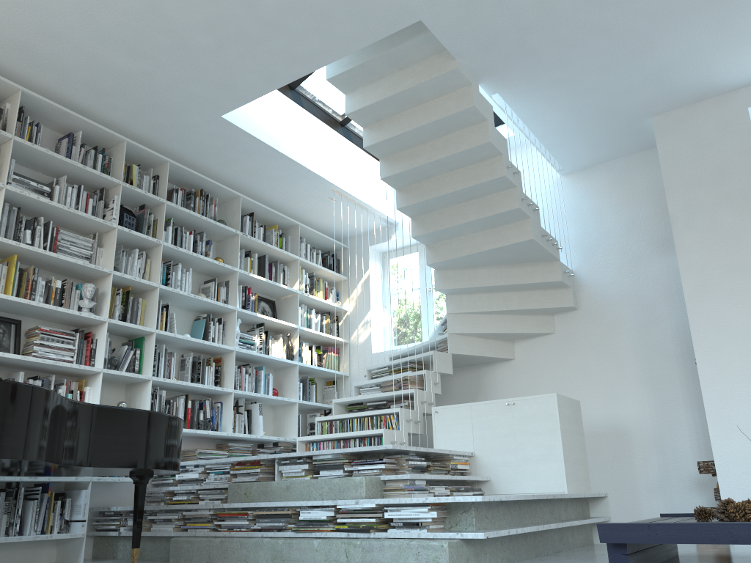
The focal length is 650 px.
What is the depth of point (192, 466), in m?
4.929
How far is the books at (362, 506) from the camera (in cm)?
343.9
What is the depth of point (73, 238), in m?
4.804
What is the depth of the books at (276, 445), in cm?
612.2
